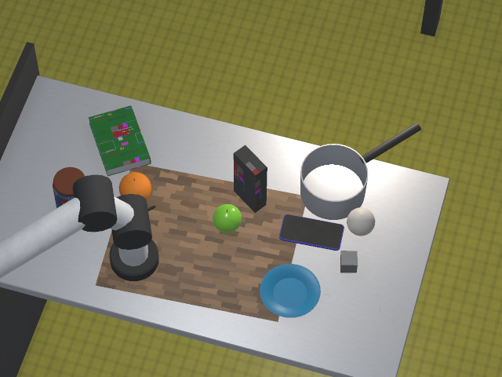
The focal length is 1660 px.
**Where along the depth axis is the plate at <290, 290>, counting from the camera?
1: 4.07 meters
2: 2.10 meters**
1: 4.07 meters

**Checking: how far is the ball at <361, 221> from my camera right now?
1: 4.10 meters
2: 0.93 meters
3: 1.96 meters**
1: 4.10 meters

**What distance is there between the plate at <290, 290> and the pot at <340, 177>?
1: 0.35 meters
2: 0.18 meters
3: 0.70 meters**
1: 0.35 meters

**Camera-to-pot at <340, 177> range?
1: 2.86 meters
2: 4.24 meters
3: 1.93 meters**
2: 4.24 meters

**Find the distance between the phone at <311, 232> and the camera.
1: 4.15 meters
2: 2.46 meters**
1: 4.15 meters

